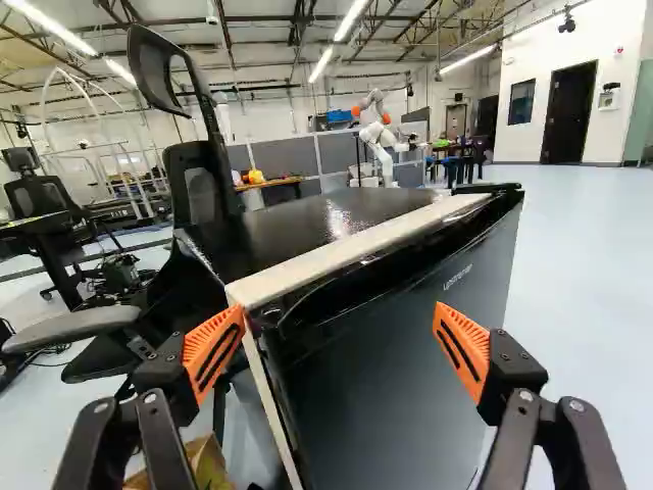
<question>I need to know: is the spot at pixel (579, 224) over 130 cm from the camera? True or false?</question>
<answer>true</answer>
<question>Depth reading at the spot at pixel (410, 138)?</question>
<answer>about 267 cm</answer>
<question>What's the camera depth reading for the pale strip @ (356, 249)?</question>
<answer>about 24 cm</answer>
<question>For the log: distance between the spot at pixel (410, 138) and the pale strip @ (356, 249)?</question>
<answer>about 286 cm</answer>
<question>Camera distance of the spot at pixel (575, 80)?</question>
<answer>about 489 cm</answer>
